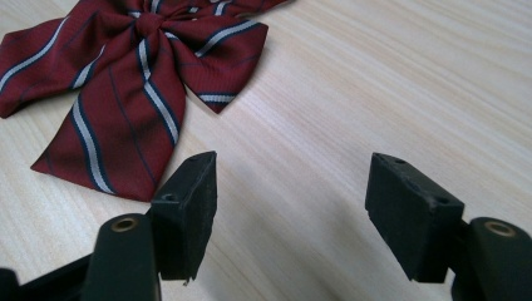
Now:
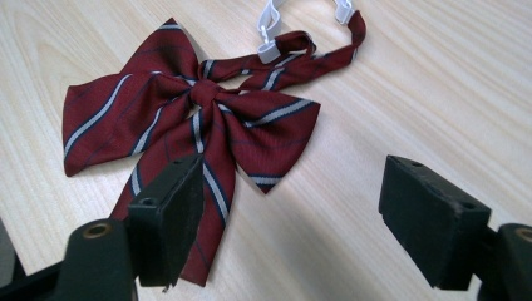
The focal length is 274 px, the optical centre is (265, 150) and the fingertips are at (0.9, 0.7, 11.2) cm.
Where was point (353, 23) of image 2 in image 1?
out of view
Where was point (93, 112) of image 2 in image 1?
[32, 52]
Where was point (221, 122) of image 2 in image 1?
[168, 47]
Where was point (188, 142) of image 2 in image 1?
[135, 70]
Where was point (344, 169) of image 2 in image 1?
[297, 86]
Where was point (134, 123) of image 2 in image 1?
[76, 58]
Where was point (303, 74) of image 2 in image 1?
[250, 5]
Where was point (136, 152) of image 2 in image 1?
[77, 84]
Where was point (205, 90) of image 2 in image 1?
[150, 20]
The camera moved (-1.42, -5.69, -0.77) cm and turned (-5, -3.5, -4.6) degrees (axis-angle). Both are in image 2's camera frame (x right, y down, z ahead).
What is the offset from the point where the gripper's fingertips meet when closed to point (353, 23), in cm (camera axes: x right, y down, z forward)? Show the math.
In image 1: out of view, so can't triangulate
Estimated depth ≈ 17.8 cm
Right of the camera ≈ 5.7 cm
Down from the camera ≈ -8.4 cm
Offset = (right, down, depth) - fingertips = (5.7, -8.4, 17.8) - (0.9, 0.7, 11.2) = (4.8, -9.1, 6.6) cm
Between the fingers? no
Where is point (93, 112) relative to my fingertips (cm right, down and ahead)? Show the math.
In image 1: (32, 52)
Lens distortion: small
With the camera's turn undone = (32, 52) rotated by (5, 3.5, 4.6) degrees = (61, 12)
Shift in y = 12 - 112 = -100 px
Pixels from centre = 12 - 150 = -138 px
Depth = (focal length × move down - pixels from centre × move ahead) / shift = (274 × (-5.69) - (-138) × (-0.77)) / (-100) = (-1559.06 - 106.26) / (-100) = -1665.32 / (-100) = 16.7 cm
Right of the camera = (x - centre x) × depth / focal length = (93 - 265) × 16.7 / 274 = -10.5 cm
Down from the camera = (y - centre y) × depth / focal length = (112 - 150) × 16.7 / 274 = -2.3 cm
Offset = (right, down, depth) - fingertips = (-10.5, -2.3, 16.7) - (0.9, 0.7, 11.2) = (-11.4, -3.0, 5.5) cm
Between the fingers? no
